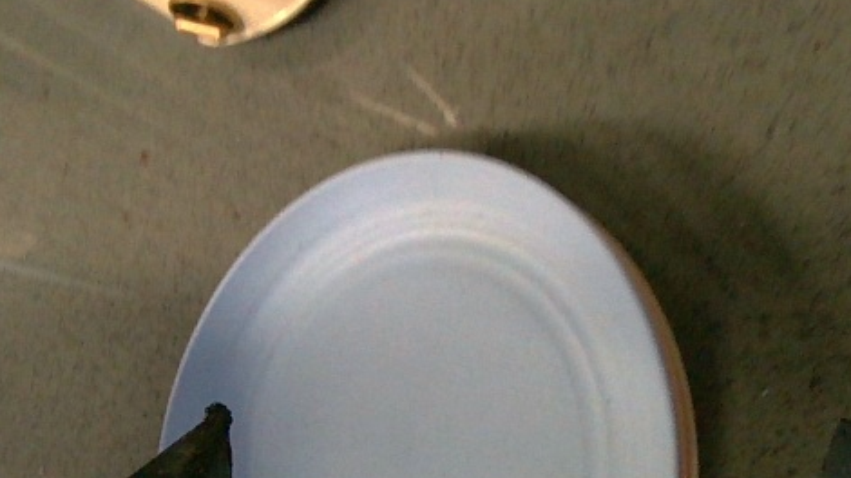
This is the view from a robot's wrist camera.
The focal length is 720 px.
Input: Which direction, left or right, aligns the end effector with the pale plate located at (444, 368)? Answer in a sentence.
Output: To center on the pale plate located at (444, 368), the arm must translate left.
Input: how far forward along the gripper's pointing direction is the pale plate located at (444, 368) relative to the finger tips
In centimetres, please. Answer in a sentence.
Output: For the fingertips to be even with the pale plate located at (444, 368), the arm must advance 14.4 centimetres.
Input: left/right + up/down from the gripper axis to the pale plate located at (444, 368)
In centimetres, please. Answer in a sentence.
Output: To line the gripper up with the pale plate located at (444, 368) in its own frame, it should move 1.5 centimetres left and 9.7 centimetres down.
